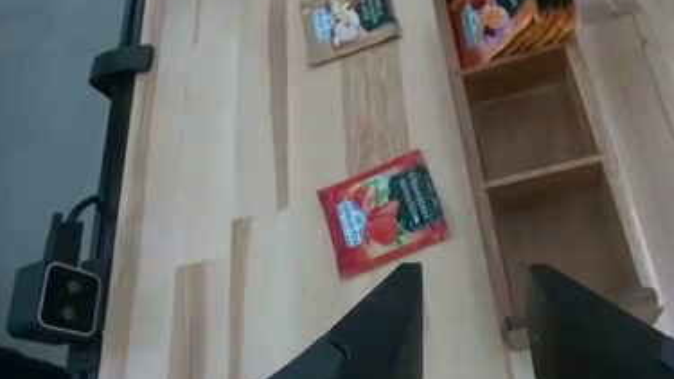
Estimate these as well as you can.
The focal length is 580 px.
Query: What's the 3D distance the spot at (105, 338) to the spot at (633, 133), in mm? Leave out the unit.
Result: 376
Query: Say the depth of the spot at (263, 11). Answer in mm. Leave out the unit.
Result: 499
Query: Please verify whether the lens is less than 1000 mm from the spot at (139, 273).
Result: Yes
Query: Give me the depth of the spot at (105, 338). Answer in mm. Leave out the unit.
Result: 426
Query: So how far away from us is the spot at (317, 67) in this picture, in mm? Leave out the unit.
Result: 452
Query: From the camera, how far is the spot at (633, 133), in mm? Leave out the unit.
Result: 337
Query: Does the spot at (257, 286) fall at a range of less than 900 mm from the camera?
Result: Yes
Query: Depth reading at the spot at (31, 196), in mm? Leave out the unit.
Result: 1820
